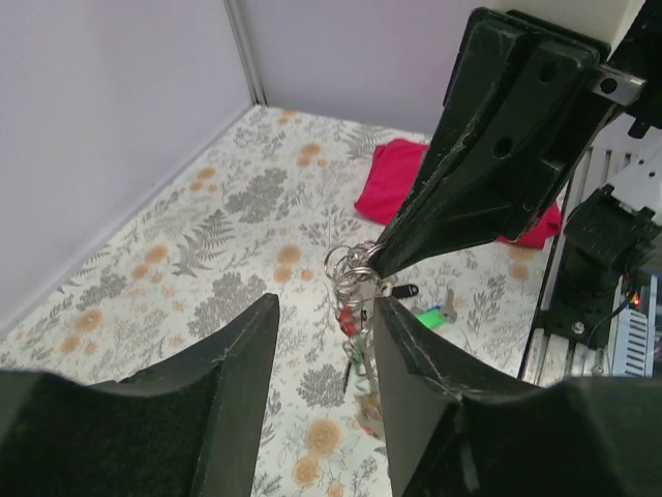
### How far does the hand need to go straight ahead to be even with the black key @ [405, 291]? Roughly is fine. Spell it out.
Ten inches

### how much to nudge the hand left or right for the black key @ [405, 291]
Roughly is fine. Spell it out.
Right by four inches

